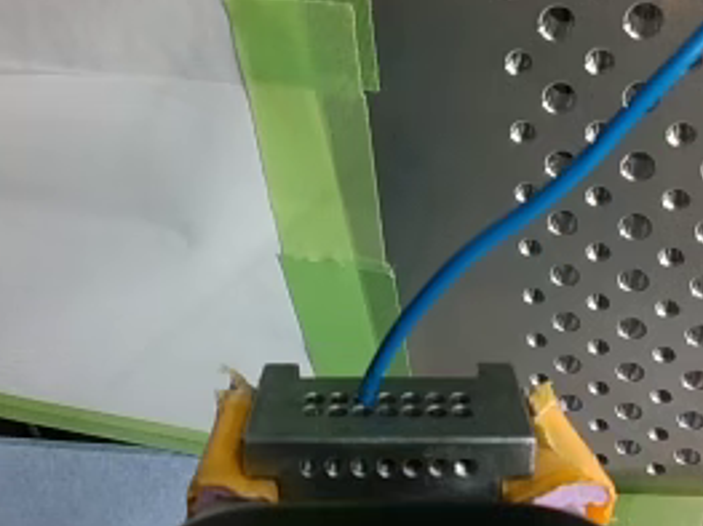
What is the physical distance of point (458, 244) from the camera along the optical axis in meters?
0.26

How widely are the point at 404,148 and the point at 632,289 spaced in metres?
0.08

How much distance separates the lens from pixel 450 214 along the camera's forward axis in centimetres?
25.3

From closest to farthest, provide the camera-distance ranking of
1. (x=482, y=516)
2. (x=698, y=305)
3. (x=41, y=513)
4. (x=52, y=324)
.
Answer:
(x=482, y=516) < (x=698, y=305) < (x=52, y=324) < (x=41, y=513)

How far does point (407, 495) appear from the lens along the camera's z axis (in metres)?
0.11

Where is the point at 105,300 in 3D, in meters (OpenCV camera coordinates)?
(-0.109, 0.017, 0.360)

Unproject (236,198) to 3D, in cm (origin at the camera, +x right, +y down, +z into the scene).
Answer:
(-4.0, -2.2, 28.4)

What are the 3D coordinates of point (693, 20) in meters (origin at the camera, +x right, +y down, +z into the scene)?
(0.079, -0.056, 0.188)

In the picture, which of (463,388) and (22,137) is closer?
(463,388)

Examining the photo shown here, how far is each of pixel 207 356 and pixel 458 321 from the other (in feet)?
0.42

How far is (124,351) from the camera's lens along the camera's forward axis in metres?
0.38

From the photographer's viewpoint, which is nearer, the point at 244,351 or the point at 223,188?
the point at 223,188

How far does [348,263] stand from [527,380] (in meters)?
0.08

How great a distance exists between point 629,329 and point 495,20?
11.2cm

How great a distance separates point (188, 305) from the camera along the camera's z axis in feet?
1.11

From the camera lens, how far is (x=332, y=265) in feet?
0.94

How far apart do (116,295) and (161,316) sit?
0.88 inches

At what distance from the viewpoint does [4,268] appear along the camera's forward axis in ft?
1.25

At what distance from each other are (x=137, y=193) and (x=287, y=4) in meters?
0.11

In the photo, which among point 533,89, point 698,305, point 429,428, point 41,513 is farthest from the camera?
point 41,513

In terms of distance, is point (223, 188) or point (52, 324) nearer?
point (223, 188)

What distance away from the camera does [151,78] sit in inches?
10.46

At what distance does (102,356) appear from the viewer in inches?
15.50
